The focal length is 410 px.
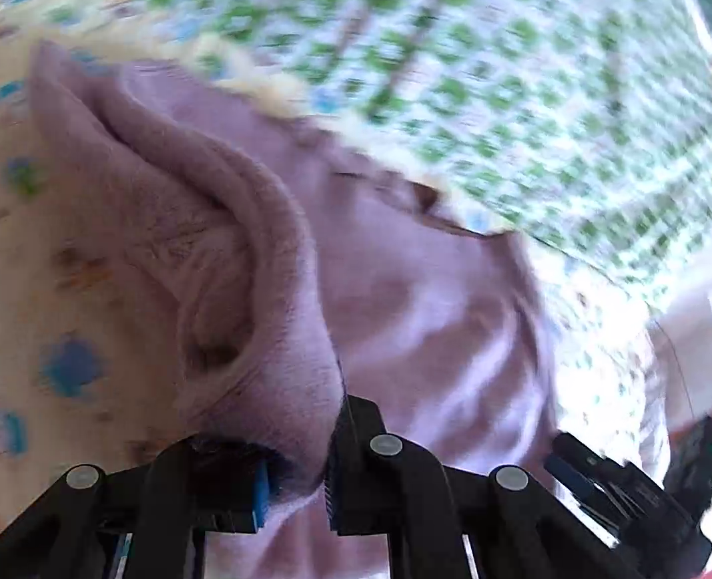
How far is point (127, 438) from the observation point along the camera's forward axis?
166 millimetres

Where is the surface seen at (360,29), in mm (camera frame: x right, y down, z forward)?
(11, -227, 311)

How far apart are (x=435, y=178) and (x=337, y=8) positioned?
207mm

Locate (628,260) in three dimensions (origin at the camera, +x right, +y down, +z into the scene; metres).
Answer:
(0.465, -0.038, 0.585)

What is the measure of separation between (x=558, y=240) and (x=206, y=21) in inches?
20.63

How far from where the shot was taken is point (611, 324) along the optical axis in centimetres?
62.3

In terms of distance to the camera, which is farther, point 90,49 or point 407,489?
point 90,49

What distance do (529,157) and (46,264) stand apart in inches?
19.32

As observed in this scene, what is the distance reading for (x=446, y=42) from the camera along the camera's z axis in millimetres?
324

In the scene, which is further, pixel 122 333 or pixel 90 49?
pixel 90 49

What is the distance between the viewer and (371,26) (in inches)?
12.17

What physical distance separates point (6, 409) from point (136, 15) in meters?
0.30

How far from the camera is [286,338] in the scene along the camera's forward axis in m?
0.08

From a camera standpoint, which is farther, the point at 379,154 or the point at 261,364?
the point at 379,154

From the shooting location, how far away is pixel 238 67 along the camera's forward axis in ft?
0.96

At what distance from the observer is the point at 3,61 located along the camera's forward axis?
164mm

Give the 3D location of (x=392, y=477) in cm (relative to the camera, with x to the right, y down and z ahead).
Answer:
(0.8, 3.7, 7.5)

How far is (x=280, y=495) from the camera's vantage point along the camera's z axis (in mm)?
88

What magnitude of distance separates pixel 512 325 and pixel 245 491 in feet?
1.13

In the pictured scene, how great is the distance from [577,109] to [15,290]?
54.3 cm

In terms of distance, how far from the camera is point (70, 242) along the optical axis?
0.18 metres

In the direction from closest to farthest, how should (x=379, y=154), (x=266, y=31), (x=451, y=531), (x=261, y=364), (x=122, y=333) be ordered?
(x=451, y=531) < (x=261, y=364) < (x=122, y=333) < (x=266, y=31) < (x=379, y=154)

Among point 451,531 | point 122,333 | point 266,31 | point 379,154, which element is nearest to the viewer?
point 451,531
